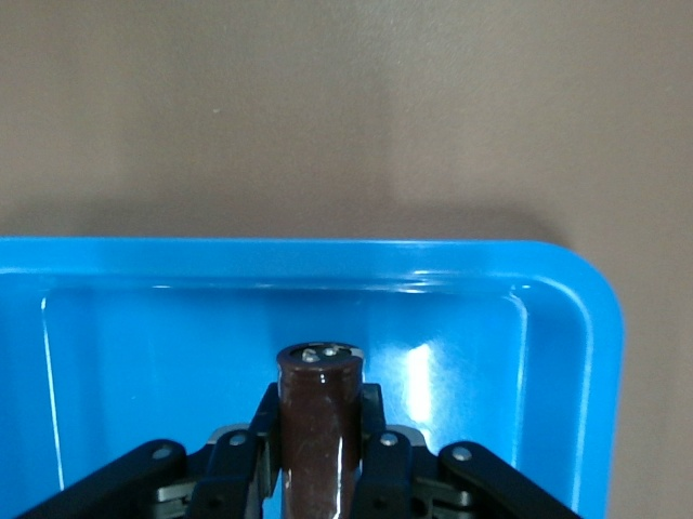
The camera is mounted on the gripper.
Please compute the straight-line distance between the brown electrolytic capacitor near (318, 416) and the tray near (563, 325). 9.9 cm.
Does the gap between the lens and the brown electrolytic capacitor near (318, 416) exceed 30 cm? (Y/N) N.
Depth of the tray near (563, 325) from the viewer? 15.9 cm.
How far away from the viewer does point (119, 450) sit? 19.5 cm.
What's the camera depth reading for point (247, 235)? 18.1 cm.
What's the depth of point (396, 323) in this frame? 18.0 cm.
